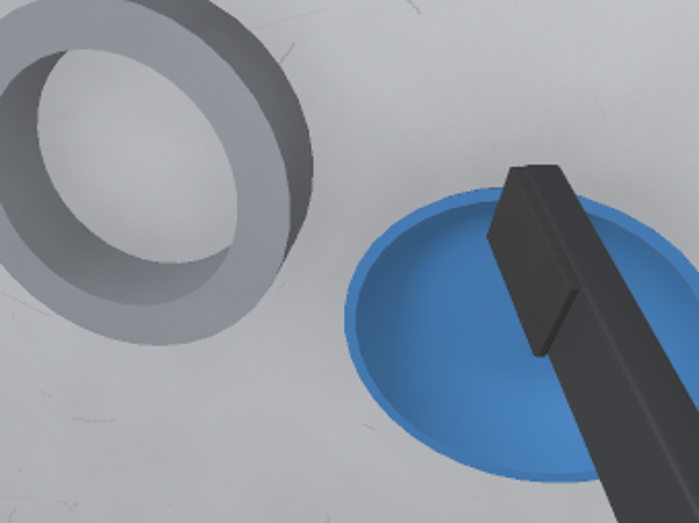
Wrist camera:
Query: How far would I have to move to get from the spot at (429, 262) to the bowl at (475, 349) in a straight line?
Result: Straight line: 1.1 in.
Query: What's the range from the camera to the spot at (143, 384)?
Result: Estimated at 9.7 in.
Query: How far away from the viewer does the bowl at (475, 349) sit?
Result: The camera is 8.0 in from the bowl at (475, 349).
